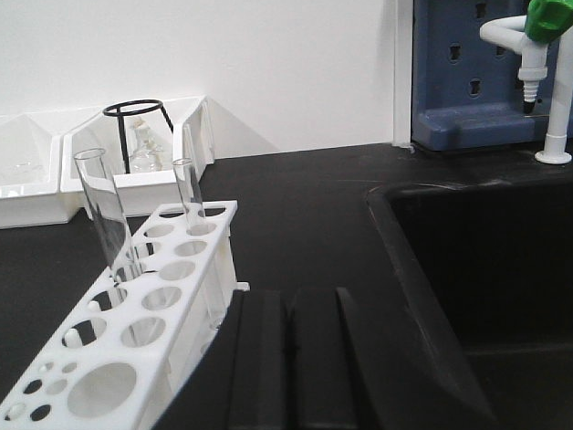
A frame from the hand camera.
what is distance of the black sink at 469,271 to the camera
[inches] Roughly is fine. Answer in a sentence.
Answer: The black sink at 469,271 has a depth from the camera of 25 in.
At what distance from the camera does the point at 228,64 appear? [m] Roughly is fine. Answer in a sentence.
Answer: The z-distance from the camera to the point at 228,64 is 0.72 m.
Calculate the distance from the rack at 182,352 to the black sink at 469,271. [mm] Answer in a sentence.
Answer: As the crow flies, the rack at 182,352 to the black sink at 469,271 is 481 mm.
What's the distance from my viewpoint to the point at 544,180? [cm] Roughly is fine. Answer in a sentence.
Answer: In this image, the depth of the point at 544,180 is roughly 58 cm.
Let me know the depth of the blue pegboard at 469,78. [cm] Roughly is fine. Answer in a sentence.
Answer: The blue pegboard at 469,78 appears at a camera distance of 70 cm.
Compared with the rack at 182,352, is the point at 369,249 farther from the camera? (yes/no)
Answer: Yes
